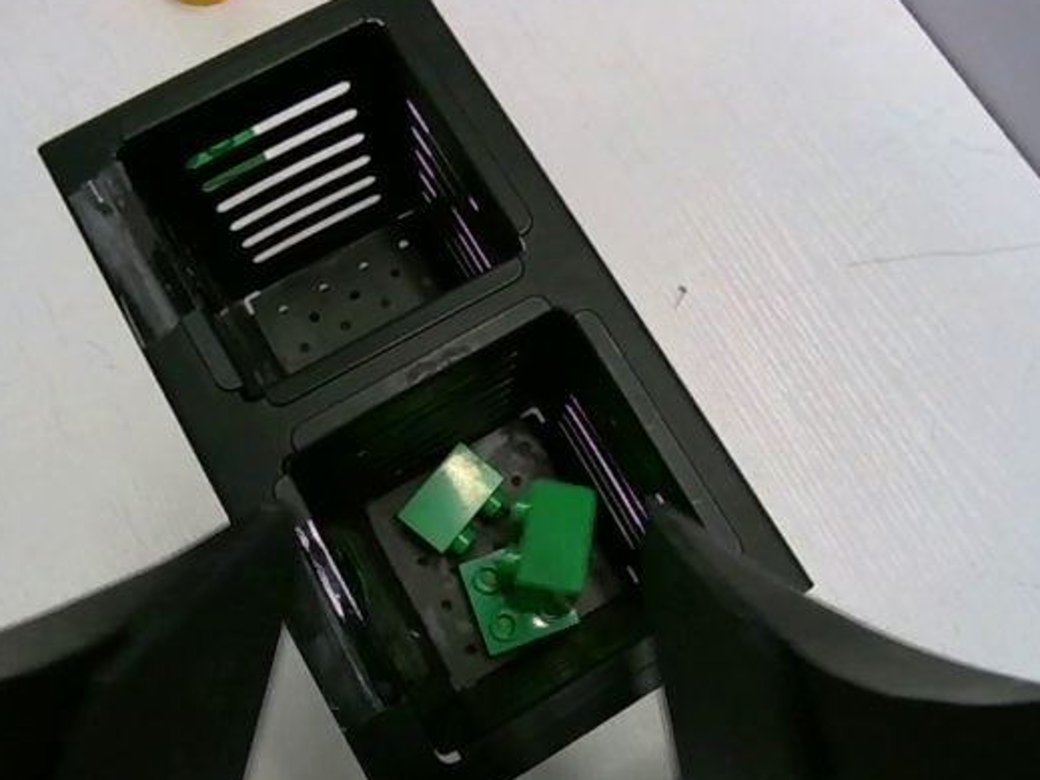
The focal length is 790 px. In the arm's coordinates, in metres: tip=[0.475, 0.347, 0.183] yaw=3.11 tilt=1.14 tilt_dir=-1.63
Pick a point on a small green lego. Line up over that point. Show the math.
Small green lego: pixel (463, 490)
Where the gripper would land: (463, 570)
Error right in the picture: about -0.001 m
Error up in the picture: about 0.024 m
Picture right, in the arm's axes = (cos(yaw), sin(yaw)) = (cos(3.11), sin(3.11)) = (-1.000, 0.032)
Picture up, in the arm's axes = (-sin(yaw), cos(yaw)) = (-0.032, -1.000)
Move = error right * picture right + error up * picture up = -0.001 * (-1.000, 0.032) + 0.024 * (-0.032, -1.000) = (0.000, -0.024) m
Goal = tip + move = (0.475, 0.347) + (0.000, -0.024) = (0.475, 0.323) m
Length of the move = sqrt(0.000^2 + (-0.024)^2) = 0.024 m
Lined up to begin with (within 0.02 m)? 0.024 >= 0.02, so no
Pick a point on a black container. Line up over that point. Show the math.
Black container: pixel (361, 289)
Where the gripper would land: (463, 570)
Error right in the picture: about -0.041 m
Error up in the picture: about 0.106 m
Picture right, in the arm's axes = (cos(yaw), sin(yaw)) = (cos(3.11), sin(3.11)) = (-1.000, 0.032)
Picture up, in the arm's axes = (-sin(yaw), cos(yaw)) = (-0.032, -1.000)
Move = error right * picture right + error up * picture up = -0.041 * (-1.000, 0.032) + 0.106 * (-0.032, -1.000) = (0.038, -0.107) m
Goal = tip + move = (0.475, 0.347) + (0.038, -0.107) = (0.513, 0.240) m
Length of the move = sqrt(0.038^2 + (-0.107)^2) = 0.114 m
Lined up to begin with (within 0.02 m)? 0.114 >= 0.02, so no
